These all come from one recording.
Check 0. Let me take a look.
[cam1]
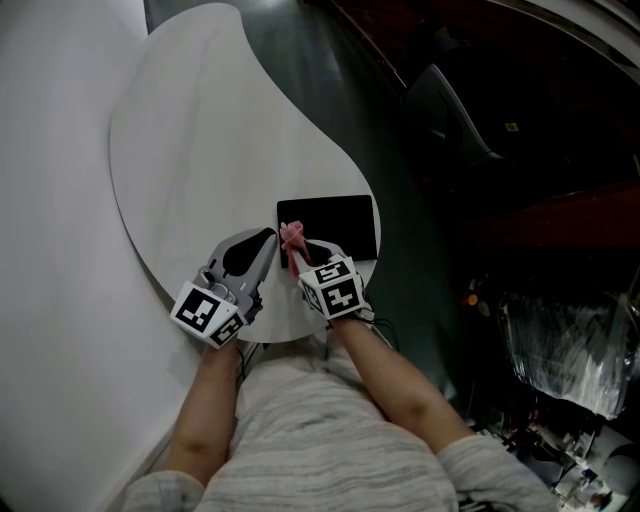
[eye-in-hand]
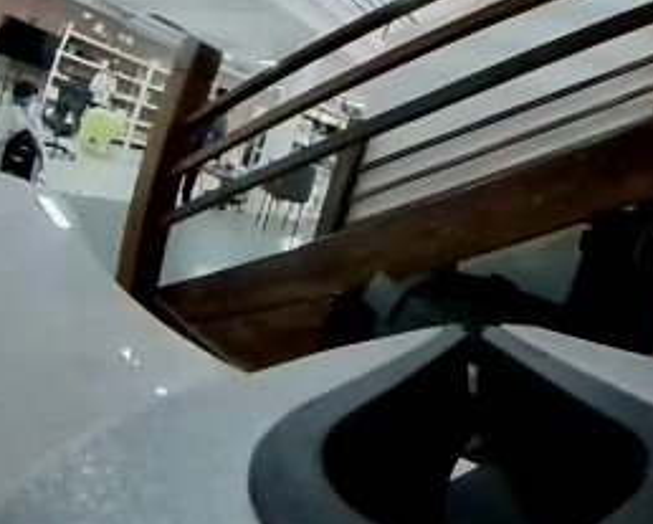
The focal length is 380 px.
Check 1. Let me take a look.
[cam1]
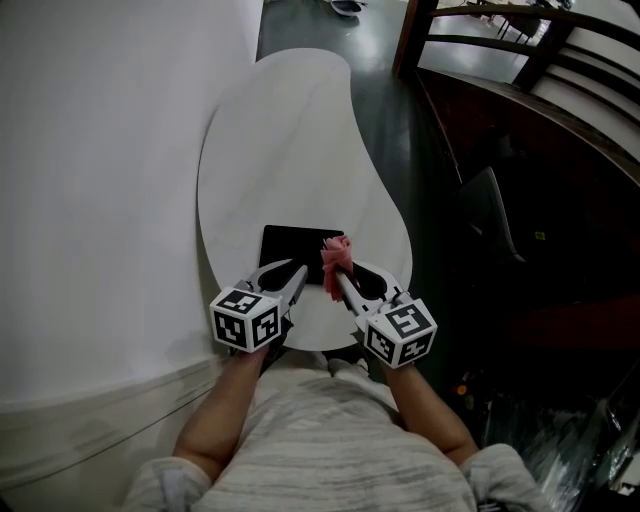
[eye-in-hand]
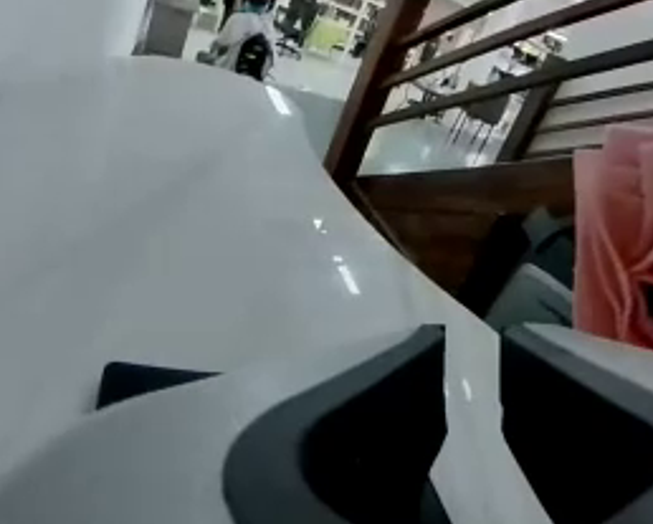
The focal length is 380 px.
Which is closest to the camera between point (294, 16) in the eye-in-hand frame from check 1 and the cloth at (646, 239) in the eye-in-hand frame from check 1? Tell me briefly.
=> The cloth at (646, 239) in the eye-in-hand frame from check 1 is nearer.
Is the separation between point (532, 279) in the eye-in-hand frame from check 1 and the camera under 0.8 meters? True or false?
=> False.
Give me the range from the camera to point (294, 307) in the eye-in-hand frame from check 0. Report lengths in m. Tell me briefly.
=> Approximately 1.43 meters.
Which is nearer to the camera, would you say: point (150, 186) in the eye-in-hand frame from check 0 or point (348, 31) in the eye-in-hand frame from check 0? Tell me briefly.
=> Point (348, 31) in the eye-in-hand frame from check 0, by the look of it.
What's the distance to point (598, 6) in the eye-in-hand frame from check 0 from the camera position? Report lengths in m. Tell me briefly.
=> 1.66 meters from the camera.
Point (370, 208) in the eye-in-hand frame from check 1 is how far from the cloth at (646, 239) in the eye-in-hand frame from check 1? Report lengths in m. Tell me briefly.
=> About 1.95 meters, straight-line.
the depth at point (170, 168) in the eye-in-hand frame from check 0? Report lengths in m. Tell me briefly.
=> Approximately 1.73 meters.
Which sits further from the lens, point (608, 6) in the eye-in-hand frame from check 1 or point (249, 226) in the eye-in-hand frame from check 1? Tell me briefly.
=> My answer is point (608, 6) in the eye-in-hand frame from check 1.
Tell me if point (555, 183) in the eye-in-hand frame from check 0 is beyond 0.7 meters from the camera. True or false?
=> True.
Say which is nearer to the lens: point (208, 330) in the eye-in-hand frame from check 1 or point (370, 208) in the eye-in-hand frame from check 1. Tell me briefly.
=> The nearer one is point (208, 330) in the eye-in-hand frame from check 1.
